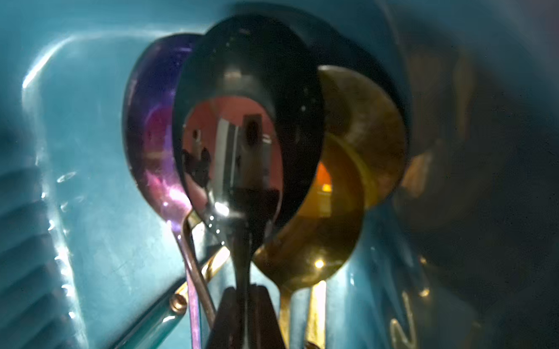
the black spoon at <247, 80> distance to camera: 7 cm
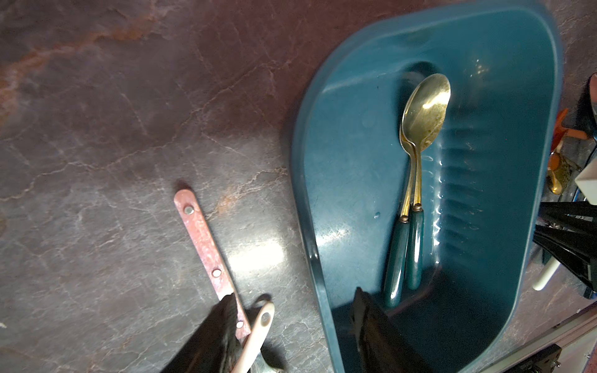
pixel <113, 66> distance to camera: 11 cm
